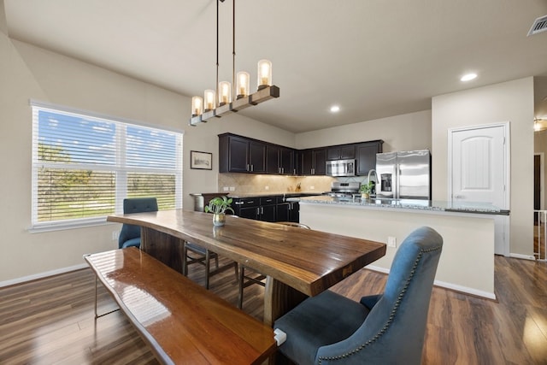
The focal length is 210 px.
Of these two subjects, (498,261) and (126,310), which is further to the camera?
(498,261)

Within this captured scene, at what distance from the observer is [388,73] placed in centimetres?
320

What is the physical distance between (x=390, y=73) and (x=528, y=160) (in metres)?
2.56

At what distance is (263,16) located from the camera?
2.12 meters

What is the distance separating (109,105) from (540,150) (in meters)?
10.5

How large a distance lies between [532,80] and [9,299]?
23.9 feet

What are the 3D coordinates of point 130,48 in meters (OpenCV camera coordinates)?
(-1.74, -1.63, 2.61)

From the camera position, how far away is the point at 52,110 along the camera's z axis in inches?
107

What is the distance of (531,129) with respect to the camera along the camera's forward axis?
3297 millimetres

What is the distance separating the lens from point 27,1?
1937 millimetres

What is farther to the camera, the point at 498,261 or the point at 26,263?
the point at 498,261

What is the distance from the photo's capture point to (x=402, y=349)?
79 cm

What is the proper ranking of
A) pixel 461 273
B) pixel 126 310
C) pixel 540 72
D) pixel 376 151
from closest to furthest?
1. pixel 126 310
2. pixel 461 273
3. pixel 540 72
4. pixel 376 151

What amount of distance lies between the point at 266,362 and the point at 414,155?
449 cm

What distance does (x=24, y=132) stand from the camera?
2539mm

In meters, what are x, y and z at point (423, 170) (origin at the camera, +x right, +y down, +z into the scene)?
(2.90, -0.23, 4.14)

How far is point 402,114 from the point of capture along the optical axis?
5059mm

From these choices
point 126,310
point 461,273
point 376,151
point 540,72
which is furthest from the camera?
point 376,151

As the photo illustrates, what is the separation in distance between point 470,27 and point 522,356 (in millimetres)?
2968

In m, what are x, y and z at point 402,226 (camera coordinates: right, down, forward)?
(1.64, 0.55, 2.71)

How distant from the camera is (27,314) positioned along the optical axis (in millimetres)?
1933

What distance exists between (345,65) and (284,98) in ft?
4.70

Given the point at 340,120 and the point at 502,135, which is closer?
the point at 502,135
